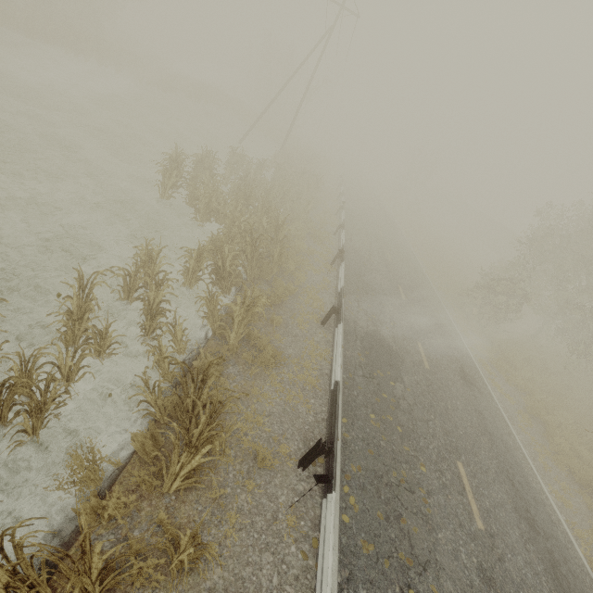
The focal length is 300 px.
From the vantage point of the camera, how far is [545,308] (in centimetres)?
1920

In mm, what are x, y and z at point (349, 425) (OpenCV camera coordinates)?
(1287, 3123, 7164)

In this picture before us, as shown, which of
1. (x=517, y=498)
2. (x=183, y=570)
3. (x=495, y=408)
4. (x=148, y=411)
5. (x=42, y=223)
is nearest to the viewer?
(x=183, y=570)

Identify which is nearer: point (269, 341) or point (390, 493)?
point (390, 493)

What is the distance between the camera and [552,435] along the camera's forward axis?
11.9m

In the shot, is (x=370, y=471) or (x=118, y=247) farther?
(x=118, y=247)

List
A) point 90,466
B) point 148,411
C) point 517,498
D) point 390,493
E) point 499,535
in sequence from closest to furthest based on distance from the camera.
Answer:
point 90,466
point 148,411
point 390,493
point 499,535
point 517,498

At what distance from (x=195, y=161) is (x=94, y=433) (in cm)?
1314

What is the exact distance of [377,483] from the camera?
626cm

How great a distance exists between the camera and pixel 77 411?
17.6 feet

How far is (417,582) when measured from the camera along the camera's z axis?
5102 mm

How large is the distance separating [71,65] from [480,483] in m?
32.8

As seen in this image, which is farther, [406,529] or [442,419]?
[442,419]

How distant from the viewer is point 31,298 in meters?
6.63

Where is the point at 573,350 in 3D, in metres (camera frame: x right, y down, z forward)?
(15.51, 3.04, 16.62)

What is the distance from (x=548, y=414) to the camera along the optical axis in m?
13.6

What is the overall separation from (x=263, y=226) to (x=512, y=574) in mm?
11957

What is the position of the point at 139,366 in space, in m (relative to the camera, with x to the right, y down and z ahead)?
(-3.49, 1.56, 6.60)

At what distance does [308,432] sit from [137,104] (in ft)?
85.6

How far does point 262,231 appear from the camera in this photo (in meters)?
12.2

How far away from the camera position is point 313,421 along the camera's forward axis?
6957 millimetres

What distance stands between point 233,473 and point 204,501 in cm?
64

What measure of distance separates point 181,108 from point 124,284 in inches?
1090
